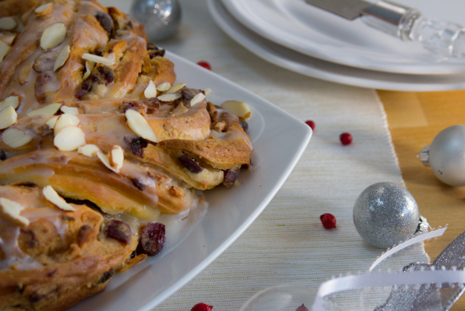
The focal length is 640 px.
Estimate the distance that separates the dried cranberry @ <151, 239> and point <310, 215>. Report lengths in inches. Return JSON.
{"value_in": 3.6}
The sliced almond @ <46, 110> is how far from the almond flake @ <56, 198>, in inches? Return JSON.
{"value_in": 2.0}
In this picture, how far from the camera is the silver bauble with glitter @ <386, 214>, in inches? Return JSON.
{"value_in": 11.6}
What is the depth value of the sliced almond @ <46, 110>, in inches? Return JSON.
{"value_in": 11.2}
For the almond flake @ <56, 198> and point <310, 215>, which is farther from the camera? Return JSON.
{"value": "point <310, 215>"}
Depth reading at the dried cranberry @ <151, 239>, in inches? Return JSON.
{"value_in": 10.8}
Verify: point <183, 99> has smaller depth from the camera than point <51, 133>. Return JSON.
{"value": false}
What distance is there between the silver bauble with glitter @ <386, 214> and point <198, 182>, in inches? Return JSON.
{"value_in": 3.4}
